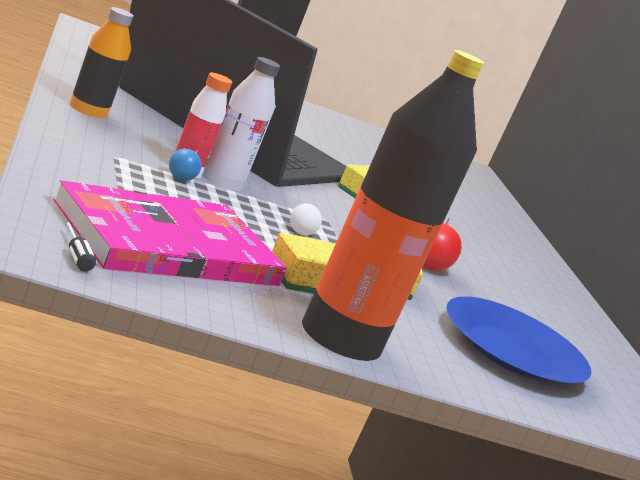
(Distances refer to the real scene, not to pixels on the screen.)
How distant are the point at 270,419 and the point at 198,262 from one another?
51.38 inches

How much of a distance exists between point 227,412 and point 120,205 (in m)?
1.236

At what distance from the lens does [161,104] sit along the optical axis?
1.605m

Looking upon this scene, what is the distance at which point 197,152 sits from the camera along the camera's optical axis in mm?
1405

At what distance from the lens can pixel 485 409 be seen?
113.4 cm

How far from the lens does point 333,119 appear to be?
78.23 inches

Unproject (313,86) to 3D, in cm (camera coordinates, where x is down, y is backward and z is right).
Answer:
(-69.3, -510.9, -2.9)

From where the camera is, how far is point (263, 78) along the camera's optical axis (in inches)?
54.86

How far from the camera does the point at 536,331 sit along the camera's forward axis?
4.465 ft

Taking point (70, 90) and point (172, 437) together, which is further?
point (172, 437)

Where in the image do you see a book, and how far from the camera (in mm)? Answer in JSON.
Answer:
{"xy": [167, 235], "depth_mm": 1155}

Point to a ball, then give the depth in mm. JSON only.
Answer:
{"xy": [305, 219], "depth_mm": 1361}

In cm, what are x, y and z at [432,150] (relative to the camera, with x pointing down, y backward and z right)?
(-8.2, -104.3, 10.4)

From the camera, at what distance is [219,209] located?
128.3 cm

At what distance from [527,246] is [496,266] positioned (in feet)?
0.567

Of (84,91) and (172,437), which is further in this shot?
(172,437)

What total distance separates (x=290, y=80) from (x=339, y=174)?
0.233 meters

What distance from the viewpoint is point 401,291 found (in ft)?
3.621

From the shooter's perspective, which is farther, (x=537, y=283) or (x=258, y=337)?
(x=537, y=283)
